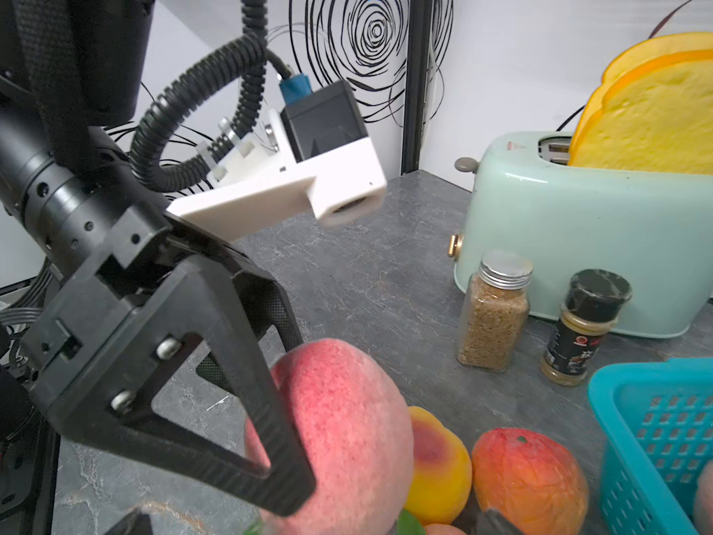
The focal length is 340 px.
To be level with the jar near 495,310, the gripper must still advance 210 millimetres.
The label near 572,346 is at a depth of 306 millimetres.
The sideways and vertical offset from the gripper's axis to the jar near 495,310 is 165 millimetres right and 58 millimetres down.
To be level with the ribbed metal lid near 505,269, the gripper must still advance 213 millimetres.
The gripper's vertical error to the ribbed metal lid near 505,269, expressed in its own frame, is 21 millimetres down.
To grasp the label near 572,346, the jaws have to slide right.
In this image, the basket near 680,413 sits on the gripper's right.
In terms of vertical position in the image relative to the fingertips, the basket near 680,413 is further up.
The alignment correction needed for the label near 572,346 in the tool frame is 234 millimetres right and 84 millimetres down.
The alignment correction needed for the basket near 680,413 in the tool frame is 244 millimetres right and 75 millimetres down.
